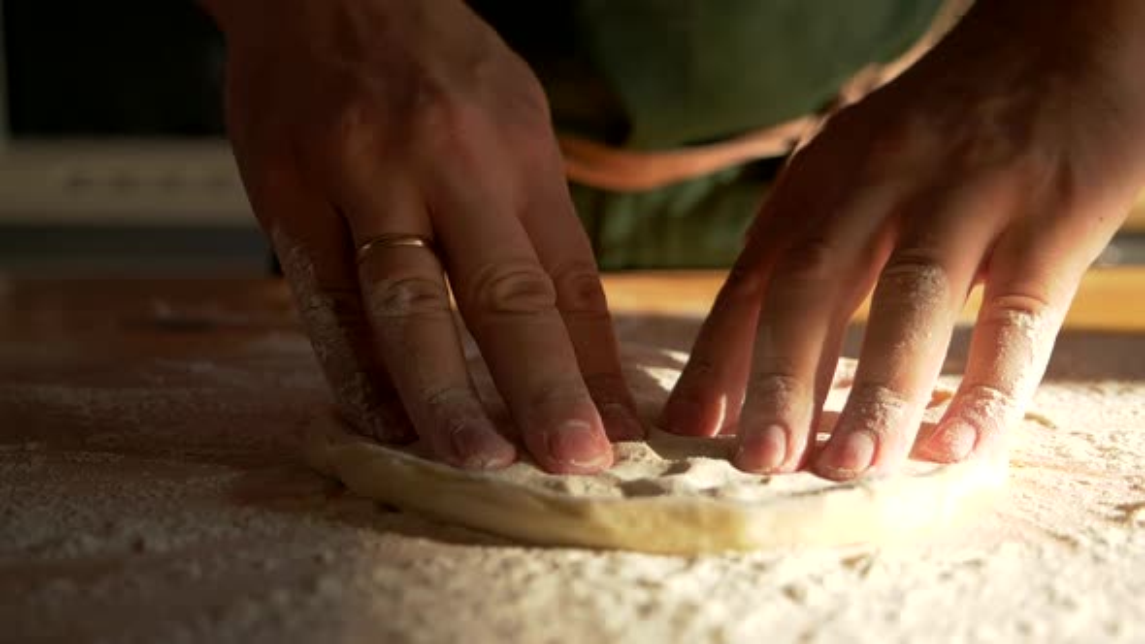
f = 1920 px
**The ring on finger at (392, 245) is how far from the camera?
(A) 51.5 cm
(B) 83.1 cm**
A

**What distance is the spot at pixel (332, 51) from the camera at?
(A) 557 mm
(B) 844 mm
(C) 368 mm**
A

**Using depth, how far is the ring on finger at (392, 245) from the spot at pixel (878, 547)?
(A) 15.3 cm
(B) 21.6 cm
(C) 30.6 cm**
A

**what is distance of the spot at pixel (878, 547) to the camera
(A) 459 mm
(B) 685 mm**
A

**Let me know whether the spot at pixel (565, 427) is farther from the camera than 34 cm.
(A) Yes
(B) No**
A

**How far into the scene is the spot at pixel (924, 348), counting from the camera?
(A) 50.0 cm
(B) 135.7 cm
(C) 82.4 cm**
A

